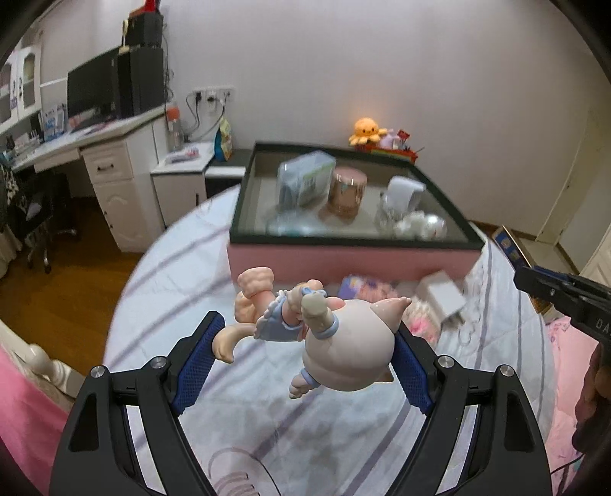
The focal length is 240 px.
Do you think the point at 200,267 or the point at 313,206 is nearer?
the point at 200,267

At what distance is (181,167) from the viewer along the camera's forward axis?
0.993 metres

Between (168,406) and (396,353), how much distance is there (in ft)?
0.283

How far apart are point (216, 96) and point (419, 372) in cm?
143.7

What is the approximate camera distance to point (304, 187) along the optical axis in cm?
28.1

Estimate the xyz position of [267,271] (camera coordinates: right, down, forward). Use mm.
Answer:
(-14, 9, 105)

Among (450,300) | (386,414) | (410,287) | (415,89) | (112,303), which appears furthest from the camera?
(415,89)

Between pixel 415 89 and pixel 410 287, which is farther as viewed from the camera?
pixel 415 89

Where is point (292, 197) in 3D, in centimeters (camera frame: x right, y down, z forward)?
(-0.9, -6.5, 28.0)

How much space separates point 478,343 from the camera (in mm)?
180

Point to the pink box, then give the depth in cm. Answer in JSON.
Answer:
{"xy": [344, 263], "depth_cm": 20.9}

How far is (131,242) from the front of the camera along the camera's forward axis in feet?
3.537

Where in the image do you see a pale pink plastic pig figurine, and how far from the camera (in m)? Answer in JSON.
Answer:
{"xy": [340, 343], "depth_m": 0.078}

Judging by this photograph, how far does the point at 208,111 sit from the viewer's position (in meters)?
1.104

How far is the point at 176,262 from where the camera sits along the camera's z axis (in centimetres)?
22.2

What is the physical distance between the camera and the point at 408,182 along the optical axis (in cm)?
30.9

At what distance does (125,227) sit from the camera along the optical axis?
3.297ft

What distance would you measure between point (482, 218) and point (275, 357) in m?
2.337

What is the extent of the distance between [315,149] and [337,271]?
23.5cm
